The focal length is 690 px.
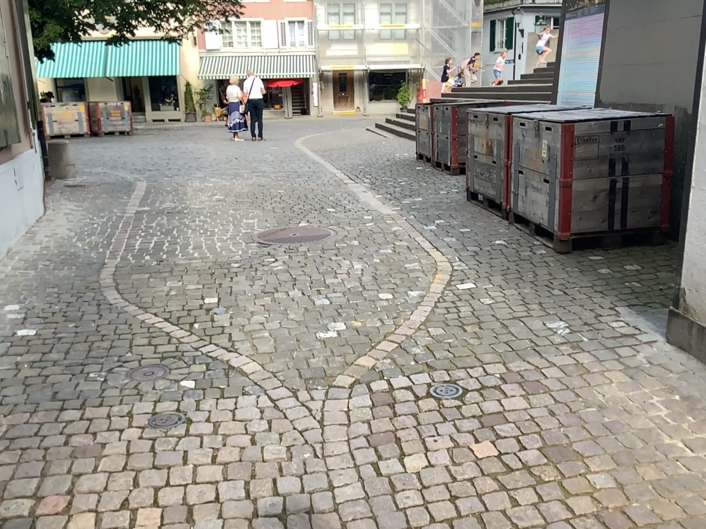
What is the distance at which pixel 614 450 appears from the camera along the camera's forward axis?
2.50 meters

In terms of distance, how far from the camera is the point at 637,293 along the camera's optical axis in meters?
4.10

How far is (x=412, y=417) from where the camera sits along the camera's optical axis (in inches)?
111

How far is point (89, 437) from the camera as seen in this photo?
106 inches

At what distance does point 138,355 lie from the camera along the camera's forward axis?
348cm

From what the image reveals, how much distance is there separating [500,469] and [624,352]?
119 cm

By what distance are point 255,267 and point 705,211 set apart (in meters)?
2.95

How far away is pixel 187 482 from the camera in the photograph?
94.9 inches

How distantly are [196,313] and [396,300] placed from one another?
3.91 feet

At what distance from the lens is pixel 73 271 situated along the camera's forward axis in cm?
492

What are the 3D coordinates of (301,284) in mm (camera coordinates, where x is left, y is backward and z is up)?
(340, -4575, -128)

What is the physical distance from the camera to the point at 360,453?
102 inches

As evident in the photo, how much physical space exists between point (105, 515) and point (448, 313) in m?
2.27

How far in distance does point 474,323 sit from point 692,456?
1.51 metres

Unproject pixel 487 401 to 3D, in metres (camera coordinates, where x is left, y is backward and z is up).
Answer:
(-0.57, -2.91, -0.58)

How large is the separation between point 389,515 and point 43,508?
3.69 feet

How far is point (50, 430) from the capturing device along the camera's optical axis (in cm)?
274

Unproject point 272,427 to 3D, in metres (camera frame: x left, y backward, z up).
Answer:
(0.33, -2.79, -0.66)
